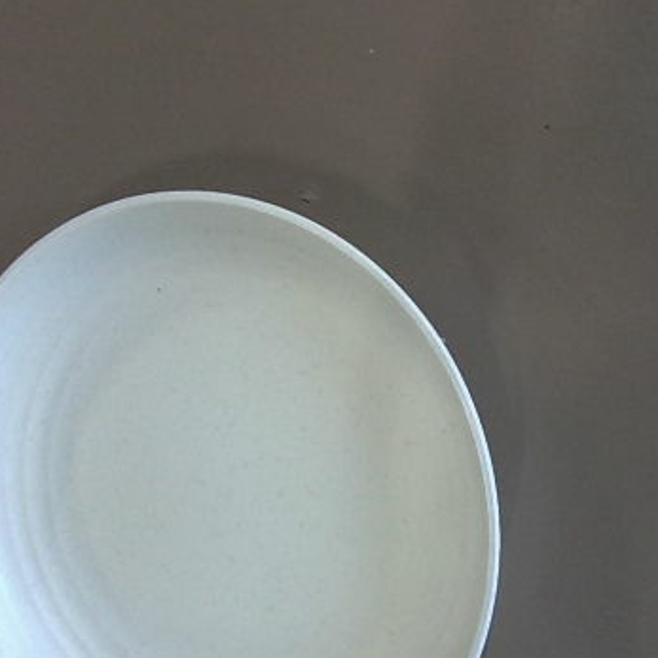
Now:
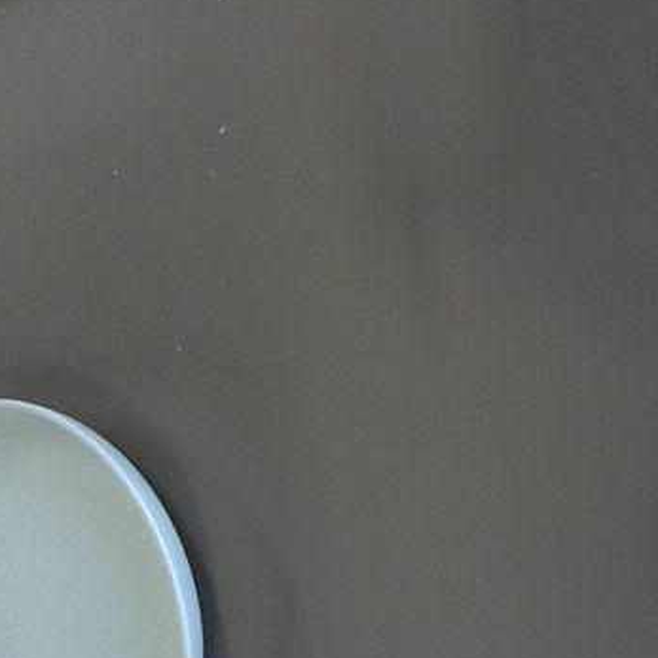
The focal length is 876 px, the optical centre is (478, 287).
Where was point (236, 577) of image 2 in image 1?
out of view
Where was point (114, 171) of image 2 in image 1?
out of view
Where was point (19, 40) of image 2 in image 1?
out of view
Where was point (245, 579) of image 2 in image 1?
out of view
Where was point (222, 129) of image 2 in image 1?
out of view
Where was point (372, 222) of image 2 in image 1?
out of view
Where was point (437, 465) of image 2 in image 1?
out of view
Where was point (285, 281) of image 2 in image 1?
out of view
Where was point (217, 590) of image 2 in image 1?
out of view
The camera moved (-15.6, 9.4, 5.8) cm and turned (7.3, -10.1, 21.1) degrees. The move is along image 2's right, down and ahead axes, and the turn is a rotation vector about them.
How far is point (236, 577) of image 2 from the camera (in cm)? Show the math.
Match in image 1: out of view, so can't triangulate
Estimated depth ≈ 36.1 cm
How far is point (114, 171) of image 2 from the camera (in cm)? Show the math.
Match in image 1: out of view, so can't triangulate
Estimated depth ≈ 37.5 cm
